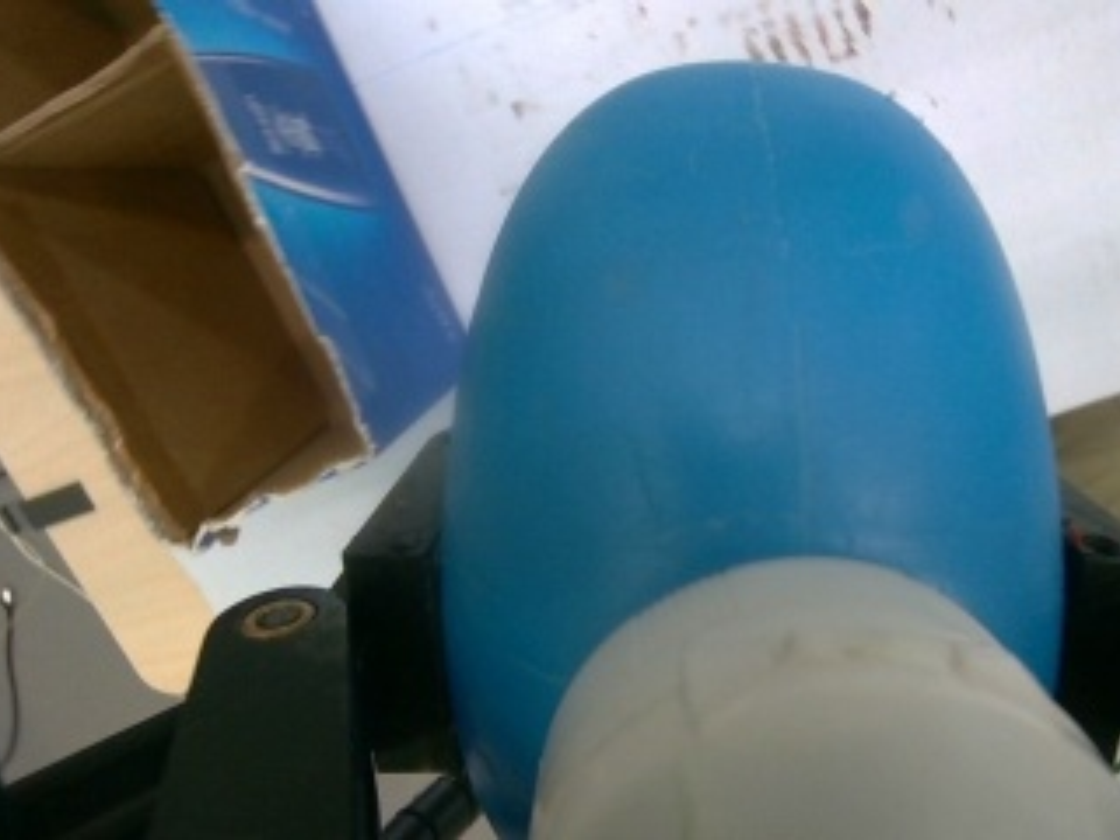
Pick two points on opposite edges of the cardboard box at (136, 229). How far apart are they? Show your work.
Actual size ~ 17.4 cm
Opposite edges: (6, 293), (361, 119)
Apparent size = sqrt((361 - 6)**2 + (293 - 119)**2) = 395 px
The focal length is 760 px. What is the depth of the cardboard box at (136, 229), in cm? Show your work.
Distance = focal length * actual size / apparent size = 760 * 17.4 / 395 = 33.5 cm
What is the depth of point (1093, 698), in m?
0.08
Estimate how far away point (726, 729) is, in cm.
4.9
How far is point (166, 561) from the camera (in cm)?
49.3
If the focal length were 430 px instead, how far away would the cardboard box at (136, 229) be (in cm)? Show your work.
Distance = focal length * actual size / apparent size = 430 * 17.4 / 395 = 18.9 cm
